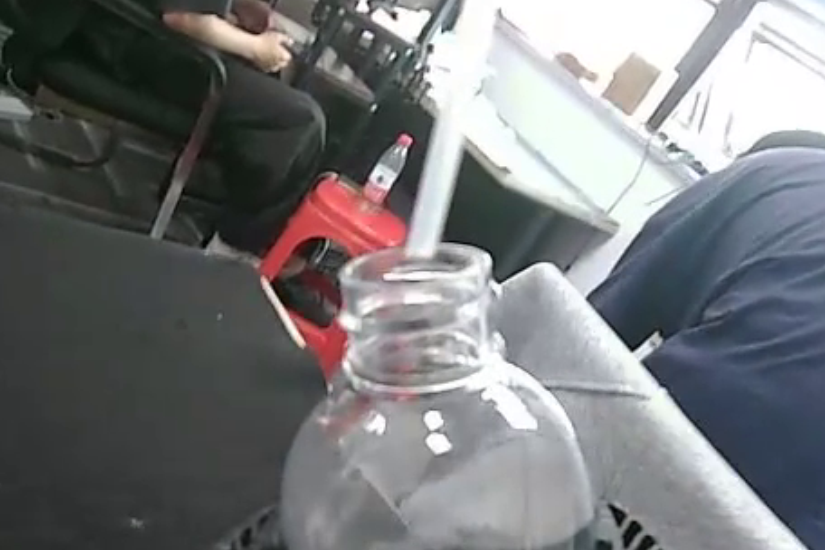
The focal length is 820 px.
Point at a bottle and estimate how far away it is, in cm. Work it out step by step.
Pixel: (386, 172)
Edges: (369, 200), (407, 135)
Apparent size = √((407 − 369)² + (200 − 135)²) = 75 px
Real size ≈ 13.9 cm
Distance from the camera = focal length × real size ÷ apparent size = 820 × 13.9 ÷ 75 = 152.0 cm
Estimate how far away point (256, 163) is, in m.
1.418
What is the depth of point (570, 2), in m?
2.763
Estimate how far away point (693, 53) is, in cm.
257.8
